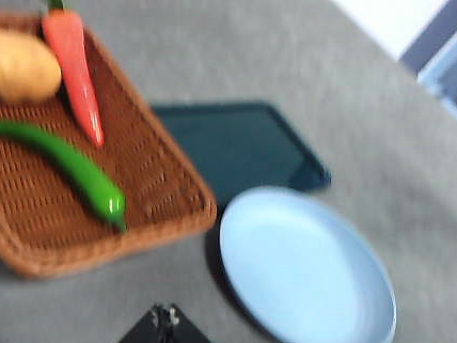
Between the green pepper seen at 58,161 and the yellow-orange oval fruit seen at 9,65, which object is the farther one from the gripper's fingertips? the yellow-orange oval fruit
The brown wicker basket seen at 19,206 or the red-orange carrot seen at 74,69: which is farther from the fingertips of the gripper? the red-orange carrot
